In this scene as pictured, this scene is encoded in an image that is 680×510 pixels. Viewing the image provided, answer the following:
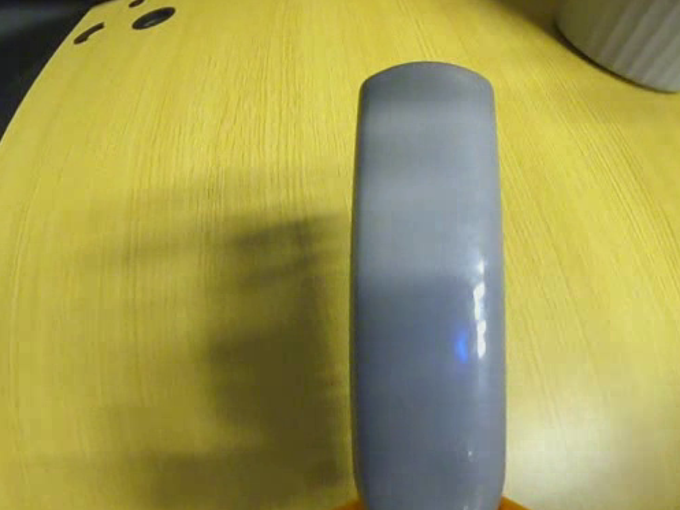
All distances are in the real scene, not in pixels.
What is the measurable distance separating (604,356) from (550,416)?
44mm

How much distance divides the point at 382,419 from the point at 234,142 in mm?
198

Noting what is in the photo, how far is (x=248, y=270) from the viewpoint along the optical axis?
0.199 metres

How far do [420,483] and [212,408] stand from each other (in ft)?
0.382

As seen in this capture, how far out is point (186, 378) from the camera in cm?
17.8

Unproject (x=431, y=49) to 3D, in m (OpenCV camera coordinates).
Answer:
(0.055, -0.163, 0.269)

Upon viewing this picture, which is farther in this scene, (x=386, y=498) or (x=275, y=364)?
(x=275, y=364)

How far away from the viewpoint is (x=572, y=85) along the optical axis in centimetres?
25.6

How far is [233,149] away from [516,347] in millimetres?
187

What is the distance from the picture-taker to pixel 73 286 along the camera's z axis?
7.91 inches

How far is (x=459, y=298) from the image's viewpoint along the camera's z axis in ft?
0.299

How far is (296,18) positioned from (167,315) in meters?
0.260

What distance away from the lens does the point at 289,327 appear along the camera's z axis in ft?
0.609

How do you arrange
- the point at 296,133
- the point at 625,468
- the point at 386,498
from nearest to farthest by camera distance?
1. the point at 386,498
2. the point at 625,468
3. the point at 296,133

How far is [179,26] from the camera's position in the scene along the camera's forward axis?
11.93 inches

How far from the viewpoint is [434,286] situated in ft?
0.303

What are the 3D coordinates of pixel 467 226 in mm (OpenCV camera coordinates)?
(28, -8, 95)

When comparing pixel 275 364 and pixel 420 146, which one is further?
pixel 275 364

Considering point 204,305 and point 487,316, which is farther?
point 204,305

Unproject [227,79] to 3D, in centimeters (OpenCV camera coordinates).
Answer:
(-7.9, -13.0, 26.2)

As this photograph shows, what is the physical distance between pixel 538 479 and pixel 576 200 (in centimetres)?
16.6

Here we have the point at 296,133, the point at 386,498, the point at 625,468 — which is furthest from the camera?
the point at 296,133

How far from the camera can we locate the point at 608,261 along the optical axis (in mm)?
196
